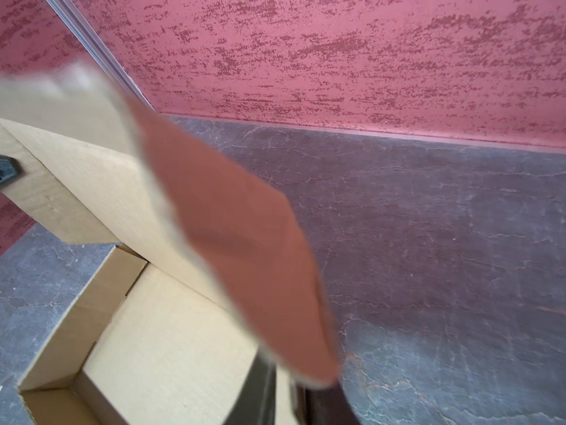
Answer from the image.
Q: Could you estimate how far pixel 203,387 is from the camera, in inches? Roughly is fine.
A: around 10 in
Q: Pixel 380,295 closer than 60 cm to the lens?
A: yes
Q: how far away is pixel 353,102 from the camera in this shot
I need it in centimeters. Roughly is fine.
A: around 39 cm
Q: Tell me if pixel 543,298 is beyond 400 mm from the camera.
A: no
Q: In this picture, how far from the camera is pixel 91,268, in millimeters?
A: around 431 mm
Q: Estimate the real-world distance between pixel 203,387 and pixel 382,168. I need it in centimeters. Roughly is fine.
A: around 33 cm
